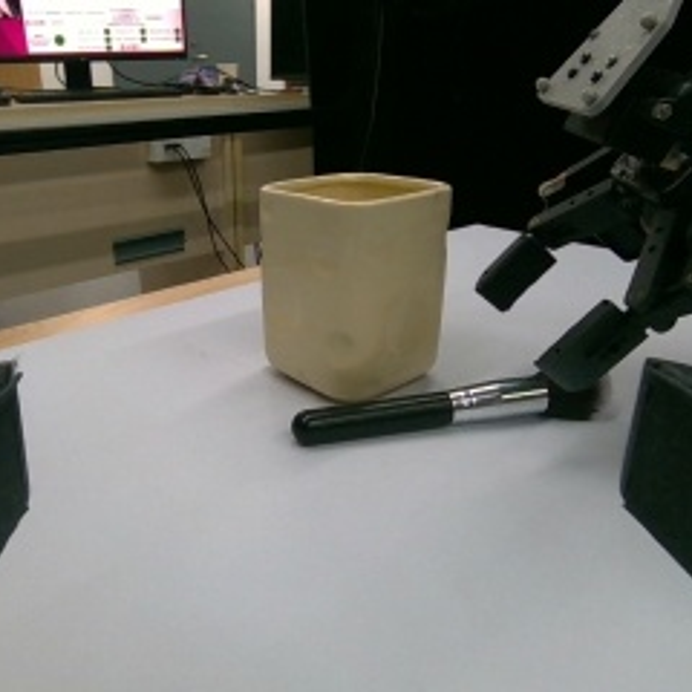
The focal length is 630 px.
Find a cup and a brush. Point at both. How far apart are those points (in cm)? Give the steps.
Cup: at (353, 284), depth: about 30.4 cm
Brush: at (407, 416), depth: about 30.4 cm
Offset across the image: about 7.0 cm
Depth offset = 30.4 - 30.4 = 0.0 cm
Total distance = sqrt(offset across the image^2 + depth offset^2) = sqrt(7.0^2 + 0.0^2) = 7.0 cm
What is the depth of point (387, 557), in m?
0.229
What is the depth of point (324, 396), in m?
0.345
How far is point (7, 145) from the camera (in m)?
1.077
